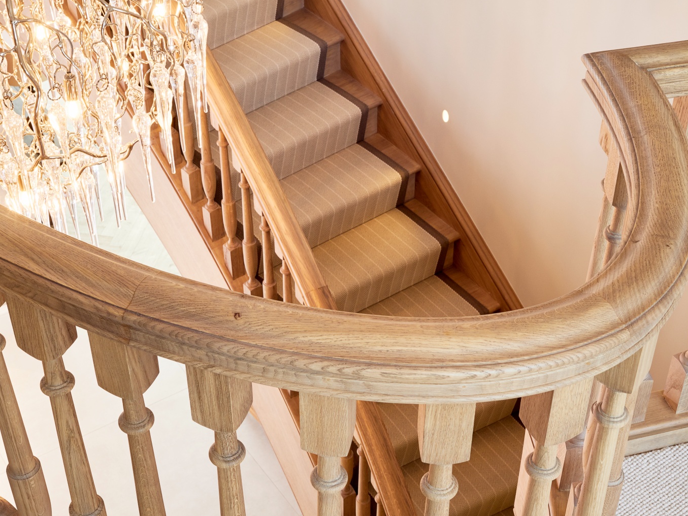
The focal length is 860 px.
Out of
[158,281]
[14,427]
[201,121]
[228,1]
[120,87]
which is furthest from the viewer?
[228,1]

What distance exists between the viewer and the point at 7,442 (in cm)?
106

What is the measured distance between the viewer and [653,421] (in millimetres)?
1688

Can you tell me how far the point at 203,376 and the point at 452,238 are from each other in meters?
3.52

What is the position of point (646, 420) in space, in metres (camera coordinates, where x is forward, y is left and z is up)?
(1.69, -0.60, -0.32)

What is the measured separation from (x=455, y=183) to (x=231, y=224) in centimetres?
132

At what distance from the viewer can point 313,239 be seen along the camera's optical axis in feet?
13.7

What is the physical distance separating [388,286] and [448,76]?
105cm

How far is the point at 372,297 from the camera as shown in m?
4.19

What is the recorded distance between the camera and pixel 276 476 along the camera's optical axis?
15.9 feet

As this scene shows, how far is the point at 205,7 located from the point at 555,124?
1876mm

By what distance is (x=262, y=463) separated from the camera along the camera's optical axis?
4.87 meters

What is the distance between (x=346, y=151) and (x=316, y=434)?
12.3 feet

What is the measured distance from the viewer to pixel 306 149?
4.30 m

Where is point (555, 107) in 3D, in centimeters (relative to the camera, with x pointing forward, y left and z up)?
(340, -85, 60)

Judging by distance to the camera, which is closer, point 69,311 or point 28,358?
point 69,311

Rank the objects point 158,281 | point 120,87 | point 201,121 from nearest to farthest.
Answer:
point 158,281, point 201,121, point 120,87

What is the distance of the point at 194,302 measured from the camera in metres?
0.76

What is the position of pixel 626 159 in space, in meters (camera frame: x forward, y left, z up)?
(1.09, -0.36, 0.13)

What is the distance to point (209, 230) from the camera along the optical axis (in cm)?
359

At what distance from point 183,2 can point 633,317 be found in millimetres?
1665

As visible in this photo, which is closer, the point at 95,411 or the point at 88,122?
the point at 88,122

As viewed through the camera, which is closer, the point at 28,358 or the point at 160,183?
the point at 160,183
